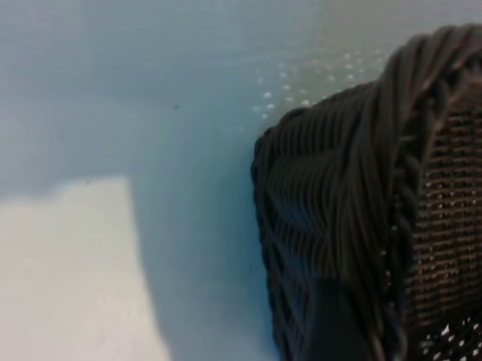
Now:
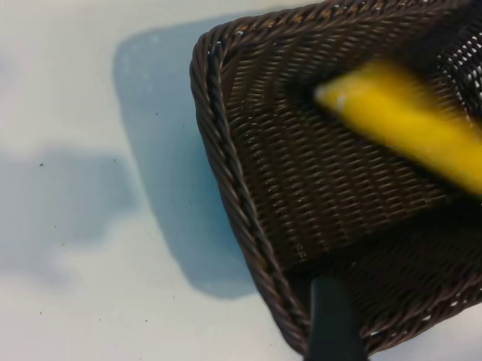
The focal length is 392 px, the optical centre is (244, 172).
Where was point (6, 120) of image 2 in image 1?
out of view
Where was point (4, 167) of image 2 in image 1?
out of view
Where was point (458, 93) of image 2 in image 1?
out of view
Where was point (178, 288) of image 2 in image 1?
out of view
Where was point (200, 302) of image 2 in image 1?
out of view
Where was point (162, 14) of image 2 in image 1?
out of view
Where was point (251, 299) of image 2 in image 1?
out of view
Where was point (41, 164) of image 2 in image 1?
out of view
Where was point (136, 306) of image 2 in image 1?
out of view
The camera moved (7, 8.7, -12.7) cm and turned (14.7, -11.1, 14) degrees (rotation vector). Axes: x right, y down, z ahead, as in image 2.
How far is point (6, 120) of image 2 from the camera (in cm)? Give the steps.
Same point in image 1: out of view, so can't triangulate
Depth: about 26.7 cm
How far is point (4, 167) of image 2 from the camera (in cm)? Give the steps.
Same point in image 1: out of view, so can't triangulate
Depth: about 26.1 cm
